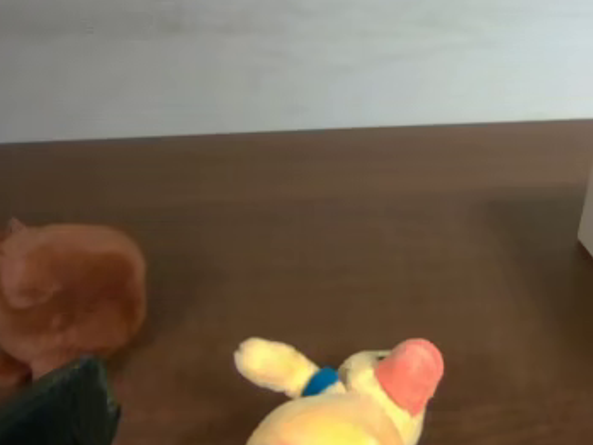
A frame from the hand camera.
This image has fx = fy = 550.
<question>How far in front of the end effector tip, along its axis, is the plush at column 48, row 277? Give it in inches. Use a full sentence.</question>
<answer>Ignoring sideways offset, the plush at column 48, row 277 is ahead of the fingertips along the tool axis by 7in.</answer>
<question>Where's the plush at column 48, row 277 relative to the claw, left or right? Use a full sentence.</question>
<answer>The lateral correction needed for the plush at column 48, row 277 is to the left.</answer>
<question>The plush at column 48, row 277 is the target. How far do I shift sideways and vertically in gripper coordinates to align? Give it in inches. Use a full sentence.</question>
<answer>The alignment correction needed for the plush at column 48, row 277 in the end effector's frame is 7in left and 4in down.</answer>
